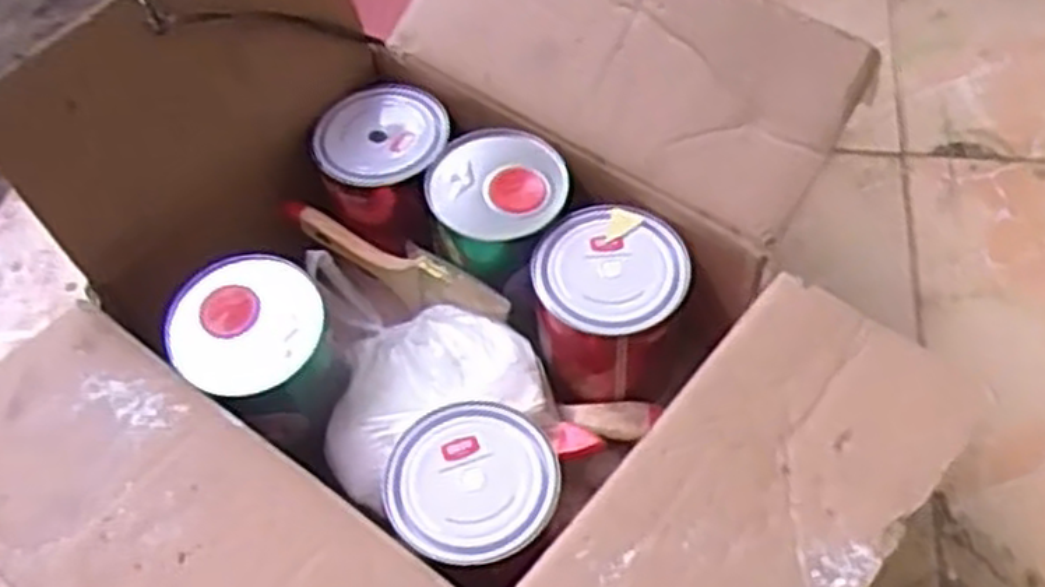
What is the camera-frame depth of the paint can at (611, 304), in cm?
75.4
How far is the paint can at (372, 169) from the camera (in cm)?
83.2
